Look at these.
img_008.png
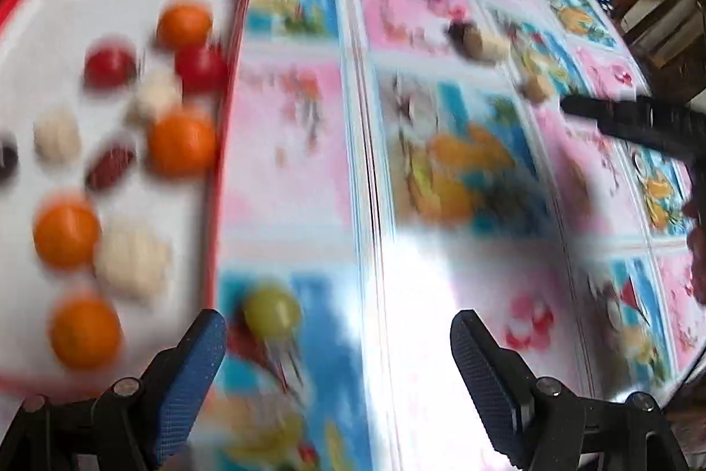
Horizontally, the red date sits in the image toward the left.
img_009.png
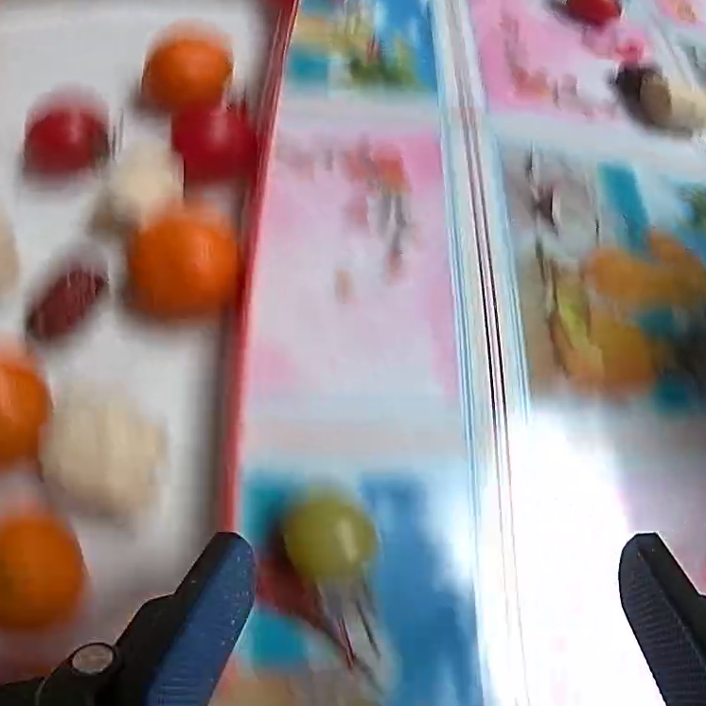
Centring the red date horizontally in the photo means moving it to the right.
